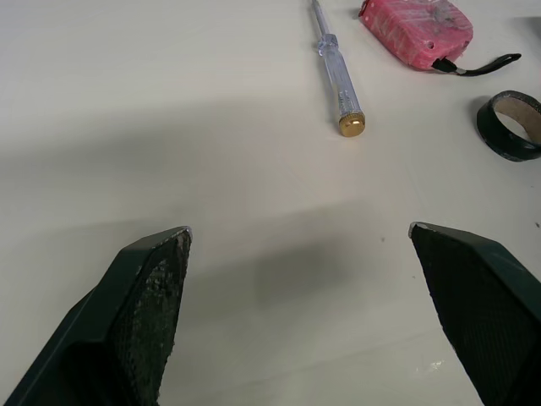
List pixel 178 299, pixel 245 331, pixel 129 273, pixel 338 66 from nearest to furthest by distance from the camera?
pixel 129 273
pixel 178 299
pixel 245 331
pixel 338 66

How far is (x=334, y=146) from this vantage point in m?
0.156

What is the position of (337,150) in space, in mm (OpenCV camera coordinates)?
(30, -25, 155)

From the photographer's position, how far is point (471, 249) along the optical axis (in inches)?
2.91

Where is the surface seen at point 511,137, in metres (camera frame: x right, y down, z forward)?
(0.123, -0.034, 0.170)

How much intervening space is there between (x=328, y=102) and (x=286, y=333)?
0.111 metres

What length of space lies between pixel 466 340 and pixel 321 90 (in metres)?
0.130

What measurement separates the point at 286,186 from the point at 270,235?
0.024 meters

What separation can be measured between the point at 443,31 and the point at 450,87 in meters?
0.032

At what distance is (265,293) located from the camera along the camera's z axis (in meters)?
0.121

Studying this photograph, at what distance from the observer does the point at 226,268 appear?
0.121 metres

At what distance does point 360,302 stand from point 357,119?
84mm

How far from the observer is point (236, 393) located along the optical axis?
0.341 ft

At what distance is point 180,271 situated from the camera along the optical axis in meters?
0.092

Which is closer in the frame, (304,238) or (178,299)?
(178,299)

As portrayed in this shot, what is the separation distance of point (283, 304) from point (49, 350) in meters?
0.078

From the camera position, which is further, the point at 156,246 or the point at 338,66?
the point at 338,66

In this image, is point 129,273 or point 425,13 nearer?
point 129,273

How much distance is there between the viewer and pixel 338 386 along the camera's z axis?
113 millimetres

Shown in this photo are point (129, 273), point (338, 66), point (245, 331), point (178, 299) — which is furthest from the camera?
point (338, 66)

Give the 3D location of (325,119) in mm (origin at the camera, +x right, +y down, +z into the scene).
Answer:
(25, -41, 161)

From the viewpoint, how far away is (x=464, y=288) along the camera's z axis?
7.6 centimetres

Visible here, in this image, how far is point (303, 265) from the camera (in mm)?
128
